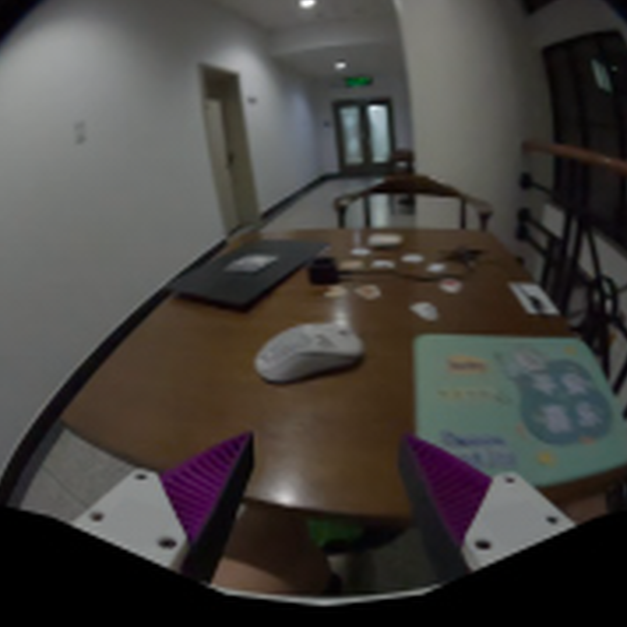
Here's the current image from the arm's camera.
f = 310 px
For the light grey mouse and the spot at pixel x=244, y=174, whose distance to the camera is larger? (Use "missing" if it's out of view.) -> The spot at pixel x=244, y=174
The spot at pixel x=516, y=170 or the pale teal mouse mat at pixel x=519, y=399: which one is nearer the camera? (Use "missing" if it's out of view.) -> The pale teal mouse mat at pixel x=519, y=399
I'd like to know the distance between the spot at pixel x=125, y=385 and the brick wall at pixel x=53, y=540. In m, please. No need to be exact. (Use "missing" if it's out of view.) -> missing
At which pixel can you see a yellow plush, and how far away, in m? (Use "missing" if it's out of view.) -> missing
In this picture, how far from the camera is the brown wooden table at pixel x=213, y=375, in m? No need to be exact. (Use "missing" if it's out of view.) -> 0.36 m
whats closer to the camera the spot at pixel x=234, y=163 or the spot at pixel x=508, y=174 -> The spot at pixel x=508, y=174
